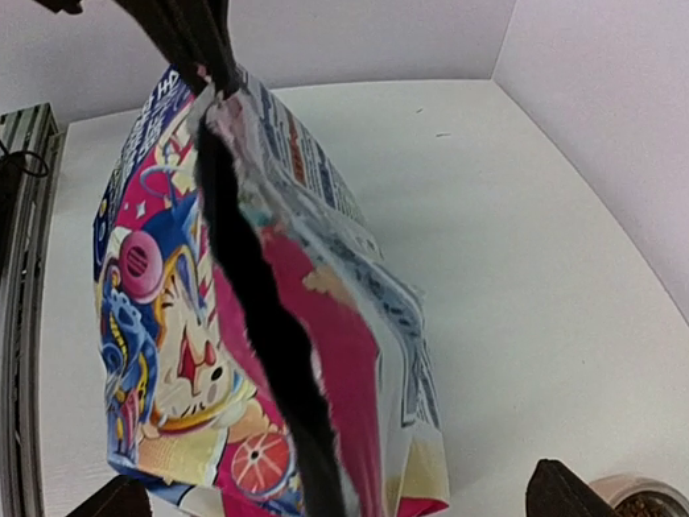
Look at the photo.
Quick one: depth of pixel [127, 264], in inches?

8.0 inches or so.

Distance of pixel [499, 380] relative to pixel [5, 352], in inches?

Somewhere around 18.1 inches.

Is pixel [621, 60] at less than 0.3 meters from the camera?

no

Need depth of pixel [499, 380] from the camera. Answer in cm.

38.7 centimeters from the camera.

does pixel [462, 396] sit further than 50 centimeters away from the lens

no

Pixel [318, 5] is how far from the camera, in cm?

Maybe 58.1 centimeters.

